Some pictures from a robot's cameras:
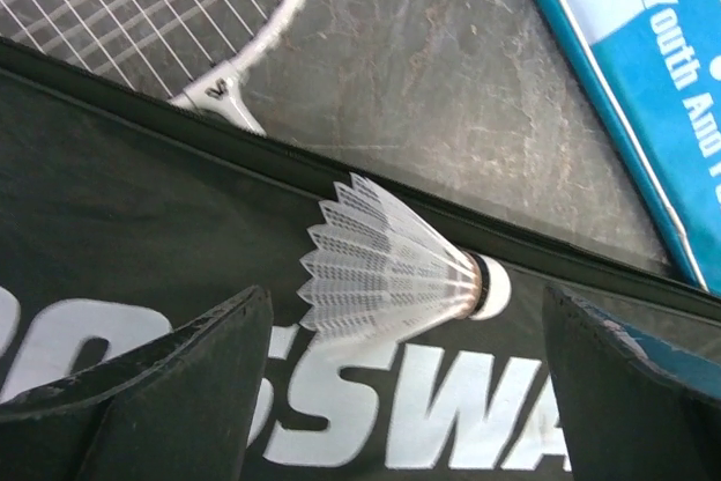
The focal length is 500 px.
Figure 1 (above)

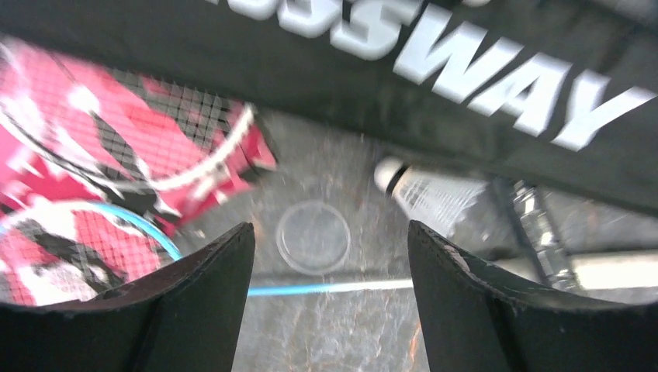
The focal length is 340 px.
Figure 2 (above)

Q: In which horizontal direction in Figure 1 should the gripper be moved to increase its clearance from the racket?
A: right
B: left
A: A
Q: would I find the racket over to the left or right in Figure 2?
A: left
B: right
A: A
